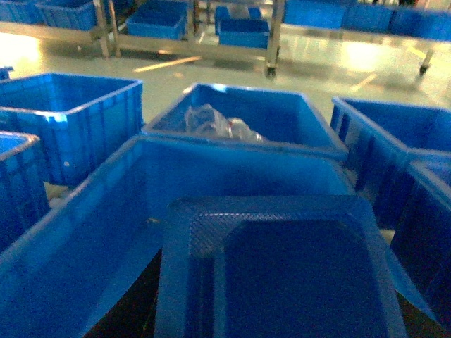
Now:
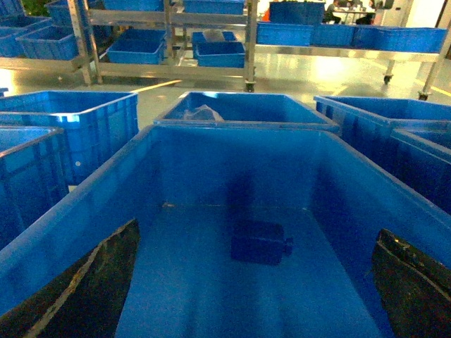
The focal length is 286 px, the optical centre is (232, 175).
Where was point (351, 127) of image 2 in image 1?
[367, 145]
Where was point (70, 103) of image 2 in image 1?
[75, 88]
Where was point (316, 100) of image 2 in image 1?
[334, 103]
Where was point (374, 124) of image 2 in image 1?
[390, 151]
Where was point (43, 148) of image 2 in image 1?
[12, 163]
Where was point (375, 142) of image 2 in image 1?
[389, 170]
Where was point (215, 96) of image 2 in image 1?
[224, 90]
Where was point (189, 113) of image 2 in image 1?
[192, 110]
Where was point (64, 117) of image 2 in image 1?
[51, 117]
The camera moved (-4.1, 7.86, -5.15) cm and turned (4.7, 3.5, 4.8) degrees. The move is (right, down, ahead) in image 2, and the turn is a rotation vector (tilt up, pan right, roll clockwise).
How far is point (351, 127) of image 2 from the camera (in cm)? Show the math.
In image 1: (367, 145)
Lens distortion: small
Corrected for the turn = (367, 145) rotated by (-4.7, -3.5, -4.8) degrees = (344, 159)
Disparity in y = 159 - 127 = 32 px
Pixels from centre = 159 - 175 = -16 px
Depth = (focal length * move down - pixels from centre * move ahead) / disparity = (286 * 7.86 - (-16) * (-5.15)) / 32 = (2247.96 - 82.4) / 32 = 2165.56 / 32 = 67.7 cm
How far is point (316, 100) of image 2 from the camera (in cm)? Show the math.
In image 1: (334, 103)
Lens distortion: small
Corrected for the turn = (334, 103) rotated by (-4.7, -3.5, -4.8) degrees = (308, 121)
Disparity in y = 121 - 100 = 21 px
Pixels from centre = 121 - 175 = -54 px
Depth = (focal length * move down - pixels from centre * move ahead) / disparity = (286 * 7.86 - (-54) * (-5.15)) / 21 = (2247.96 - 278.1) / 21 = 1969.86 / 21 = 93.8 cm
